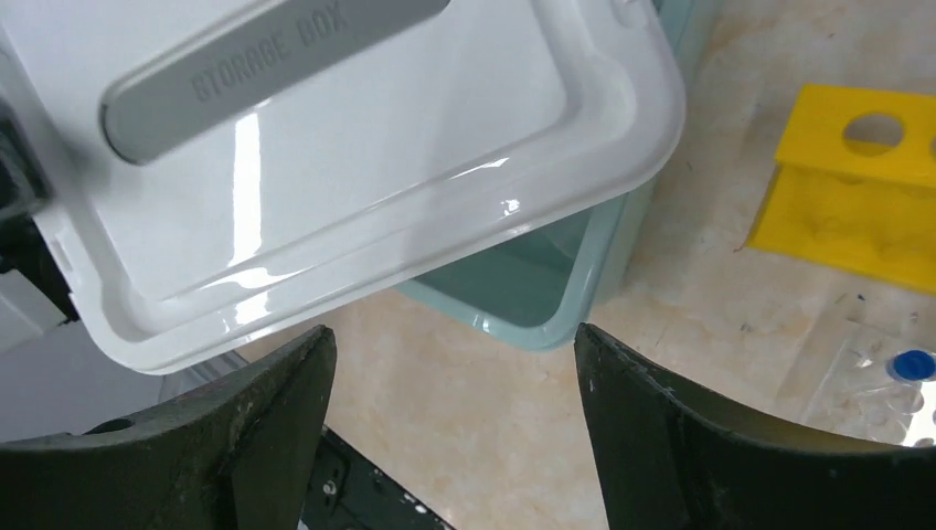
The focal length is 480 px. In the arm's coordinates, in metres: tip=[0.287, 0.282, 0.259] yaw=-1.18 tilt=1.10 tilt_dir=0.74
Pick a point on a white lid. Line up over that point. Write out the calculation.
White lid: at (498, 118)
Where the gripper would land: (642, 331)
Offset right in the image: about -0.001 m
Offset up in the image: about 0.082 m
Image right, in the arm's axes = (cos(yaw), sin(yaw)) = (cos(-1.18), sin(-1.18)) = (0.381, -0.925)
Image up, in the arm's axes = (-sin(yaw), cos(yaw)) = (0.925, 0.381)
Move = offset right * image right + offset up * image up = -0.001 * (0.381, -0.925) + 0.082 * (0.925, 0.381) = (0.075, 0.032) m
Goal = tip + move = (0.287, 0.282) + (0.075, 0.032) = (0.362, 0.314) m
Distance to move = sqrt(0.075^2 + 0.032^2) = 0.082 m
Already lined up (within 0.02 m)? 0.082 >= 0.02, so no
